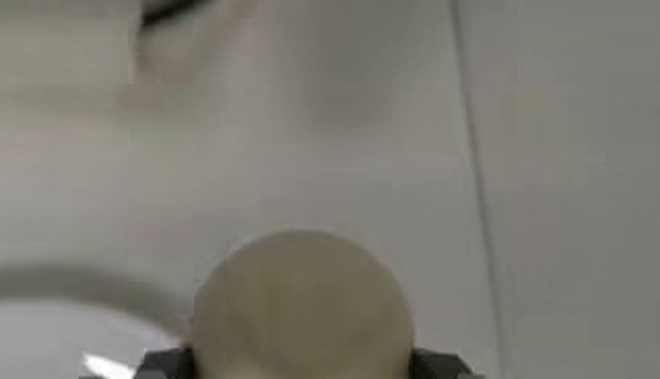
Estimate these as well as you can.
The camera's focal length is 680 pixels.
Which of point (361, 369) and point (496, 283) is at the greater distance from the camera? Point (496, 283).
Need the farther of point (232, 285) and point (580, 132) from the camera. Point (580, 132).
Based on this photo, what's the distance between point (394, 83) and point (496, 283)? 161 mm.
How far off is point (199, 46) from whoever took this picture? 466 mm.
